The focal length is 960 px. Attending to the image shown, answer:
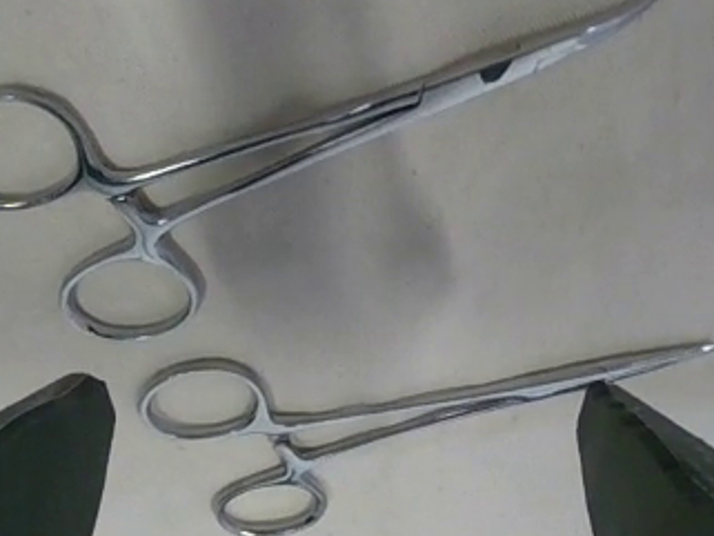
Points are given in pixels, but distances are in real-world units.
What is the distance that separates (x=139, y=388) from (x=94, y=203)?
0.171 ft

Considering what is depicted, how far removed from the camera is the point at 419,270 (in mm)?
193

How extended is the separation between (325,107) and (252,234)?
32mm

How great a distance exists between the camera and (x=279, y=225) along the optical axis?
7.23 inches

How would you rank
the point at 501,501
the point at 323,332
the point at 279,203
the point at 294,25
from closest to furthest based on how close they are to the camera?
the point at 294,25 → the point at 279,203 → the point at 323,332 → the point at 501,501

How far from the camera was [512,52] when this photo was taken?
161 mm

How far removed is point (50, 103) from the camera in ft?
0.53

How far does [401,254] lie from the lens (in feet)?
0.62

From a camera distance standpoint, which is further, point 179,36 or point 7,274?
point 7,274

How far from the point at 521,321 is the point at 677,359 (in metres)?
0.04

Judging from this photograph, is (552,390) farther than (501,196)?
Yes

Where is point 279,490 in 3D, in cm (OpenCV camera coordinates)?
(-1.9, 5.6, 24.2)

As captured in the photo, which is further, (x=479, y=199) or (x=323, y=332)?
(x=323, y=332)

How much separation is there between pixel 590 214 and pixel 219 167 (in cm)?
7.1

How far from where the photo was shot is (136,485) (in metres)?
0.24

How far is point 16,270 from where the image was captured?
188 millimetres

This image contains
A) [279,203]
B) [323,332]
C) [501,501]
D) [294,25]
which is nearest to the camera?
[294,25]

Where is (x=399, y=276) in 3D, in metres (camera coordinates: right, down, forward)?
(0.009, 0.002, 0.194)

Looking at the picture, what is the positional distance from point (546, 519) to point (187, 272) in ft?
0.41

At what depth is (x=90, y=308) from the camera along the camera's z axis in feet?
0.64

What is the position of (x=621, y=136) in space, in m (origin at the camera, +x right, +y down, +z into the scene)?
(0.048, -0.024, 0.173)

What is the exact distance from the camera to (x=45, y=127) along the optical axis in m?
0.17

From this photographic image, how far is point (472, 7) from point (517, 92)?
0.02m
